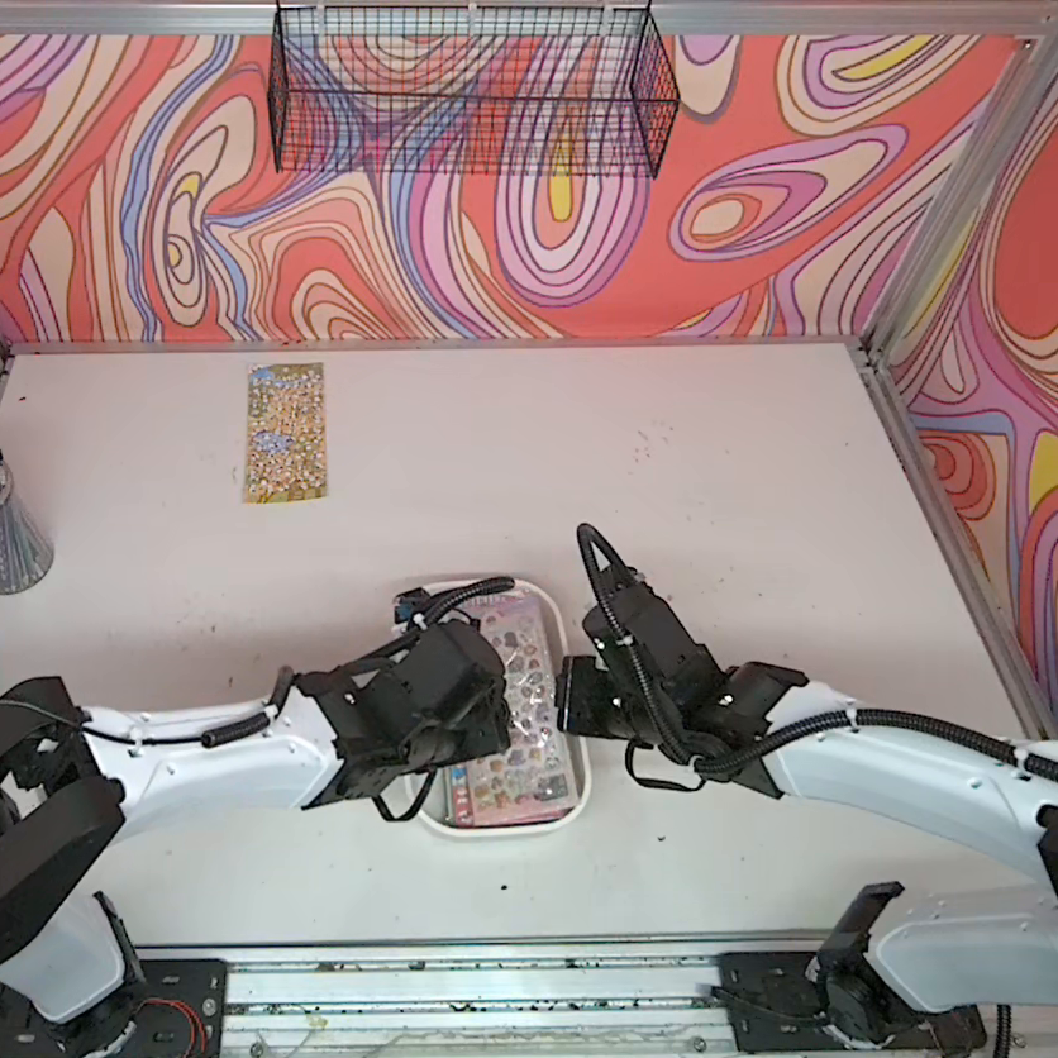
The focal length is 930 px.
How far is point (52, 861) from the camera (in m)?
0.43
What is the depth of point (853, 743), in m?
0.56
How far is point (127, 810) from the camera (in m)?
0.46
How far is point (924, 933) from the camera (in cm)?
60.3
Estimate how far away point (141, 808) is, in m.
0.47
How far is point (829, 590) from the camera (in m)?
1.00
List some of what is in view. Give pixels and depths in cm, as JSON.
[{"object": "mesh pen cup", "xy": [10, 554], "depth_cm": 95.7}]
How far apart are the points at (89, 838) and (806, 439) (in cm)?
96.6
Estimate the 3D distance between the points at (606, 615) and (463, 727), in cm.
15.7
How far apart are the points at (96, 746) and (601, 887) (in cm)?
53.4
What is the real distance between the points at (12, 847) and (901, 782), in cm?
47.5
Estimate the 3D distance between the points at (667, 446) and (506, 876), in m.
0.54
